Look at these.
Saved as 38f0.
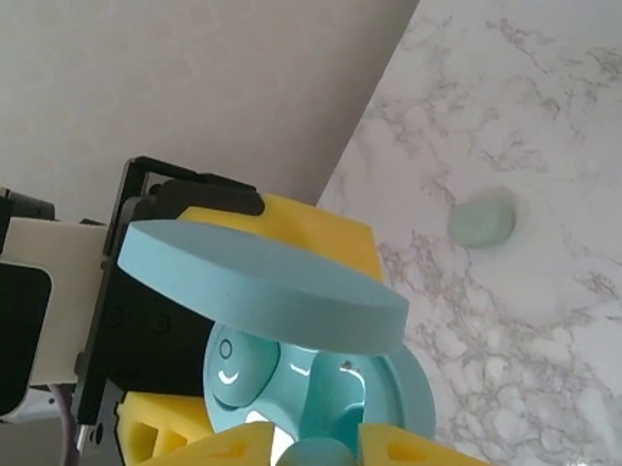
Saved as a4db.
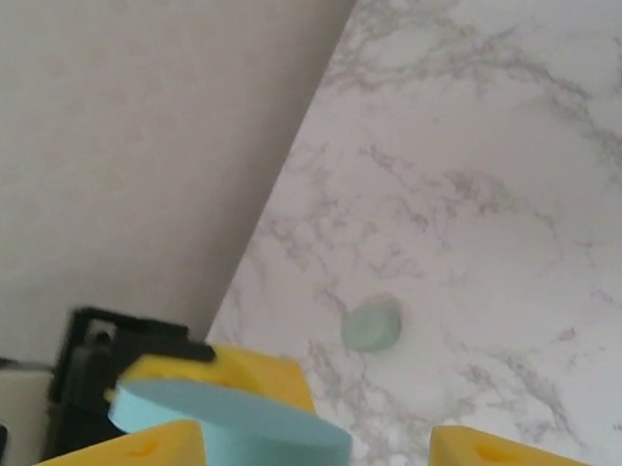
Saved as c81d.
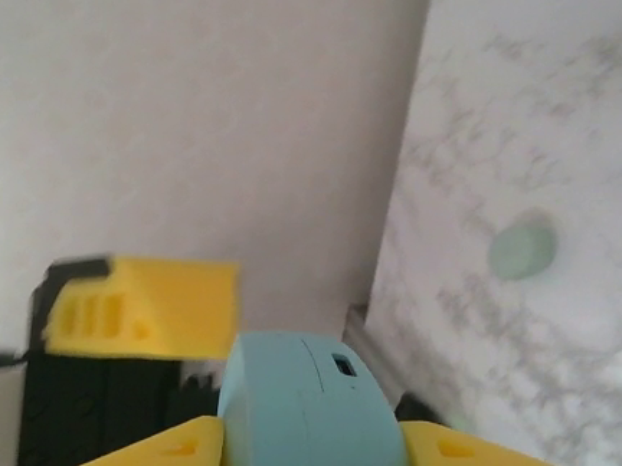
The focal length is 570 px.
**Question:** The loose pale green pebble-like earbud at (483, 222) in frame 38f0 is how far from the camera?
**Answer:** Approximately 50.2 centimeters.

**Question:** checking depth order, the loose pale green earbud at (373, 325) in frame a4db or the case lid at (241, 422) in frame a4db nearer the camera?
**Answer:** Looks like the case lid.

